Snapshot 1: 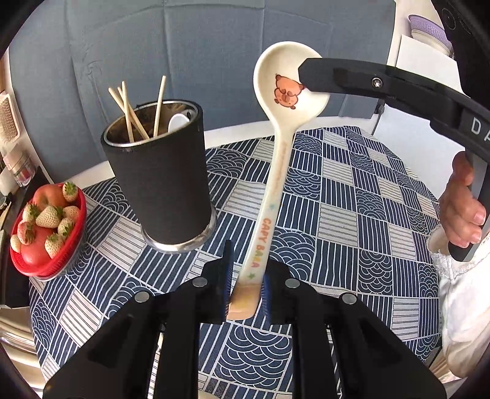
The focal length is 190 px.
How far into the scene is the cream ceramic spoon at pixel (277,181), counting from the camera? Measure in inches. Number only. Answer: 4.4
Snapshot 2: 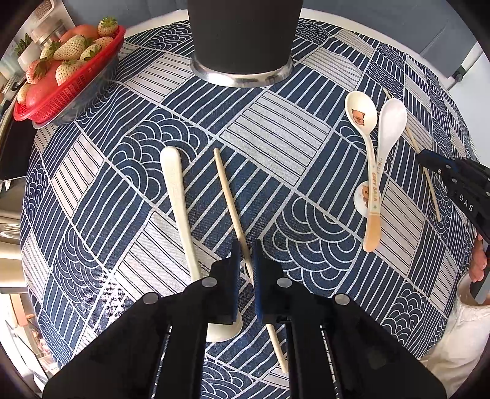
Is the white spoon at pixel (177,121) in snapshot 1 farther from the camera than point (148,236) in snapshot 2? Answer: Yes.
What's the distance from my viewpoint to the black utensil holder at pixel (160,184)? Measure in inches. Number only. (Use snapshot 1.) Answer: 6.1
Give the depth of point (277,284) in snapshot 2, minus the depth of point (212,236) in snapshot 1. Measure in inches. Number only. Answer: -7.0
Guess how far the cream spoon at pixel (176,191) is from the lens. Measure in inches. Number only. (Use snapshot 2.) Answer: 5.2
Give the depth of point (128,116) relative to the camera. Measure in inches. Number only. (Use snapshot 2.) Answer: 5.9
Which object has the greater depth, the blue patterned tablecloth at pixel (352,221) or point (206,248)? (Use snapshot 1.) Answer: blue patterned tablecloth at pixel (352,221)
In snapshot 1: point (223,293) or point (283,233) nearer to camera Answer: point (223,293)
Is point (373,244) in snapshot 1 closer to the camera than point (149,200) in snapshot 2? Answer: No.
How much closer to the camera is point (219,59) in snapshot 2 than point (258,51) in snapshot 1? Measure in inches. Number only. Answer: 7.2
